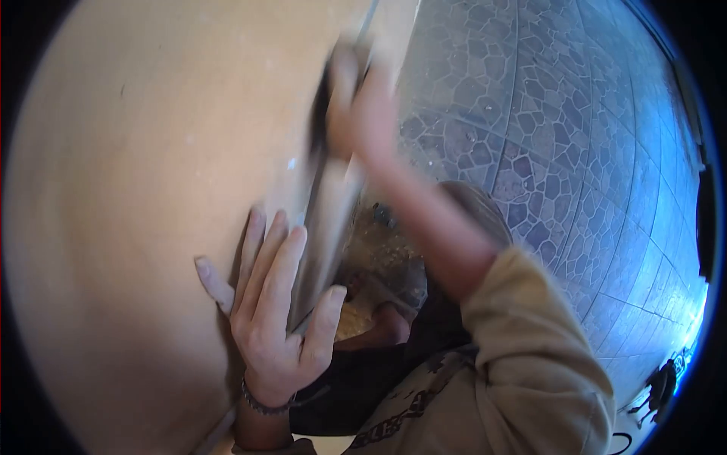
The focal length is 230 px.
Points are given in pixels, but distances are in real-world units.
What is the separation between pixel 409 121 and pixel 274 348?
0.535 m

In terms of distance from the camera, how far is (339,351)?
1.171ft

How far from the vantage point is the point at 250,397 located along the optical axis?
6.10 inches

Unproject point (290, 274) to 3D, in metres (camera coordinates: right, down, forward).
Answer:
(-0.043, 0.032, 0.141)

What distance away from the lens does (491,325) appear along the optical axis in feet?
0.579

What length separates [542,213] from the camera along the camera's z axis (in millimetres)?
474

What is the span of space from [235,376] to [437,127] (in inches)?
23.77

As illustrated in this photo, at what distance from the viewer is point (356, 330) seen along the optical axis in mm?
655

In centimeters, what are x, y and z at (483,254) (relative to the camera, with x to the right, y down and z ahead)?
(13.1, 3.3, 21.7)

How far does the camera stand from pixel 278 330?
0.430 ft

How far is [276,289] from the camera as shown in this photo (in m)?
0.135

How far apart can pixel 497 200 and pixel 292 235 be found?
1.716ft

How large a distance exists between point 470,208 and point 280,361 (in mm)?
354

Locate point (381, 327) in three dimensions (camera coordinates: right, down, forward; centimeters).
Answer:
(5.6, 25.6, 53.7)

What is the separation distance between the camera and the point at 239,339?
0.135m

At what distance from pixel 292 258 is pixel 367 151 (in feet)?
0.385

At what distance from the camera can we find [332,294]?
0.160m
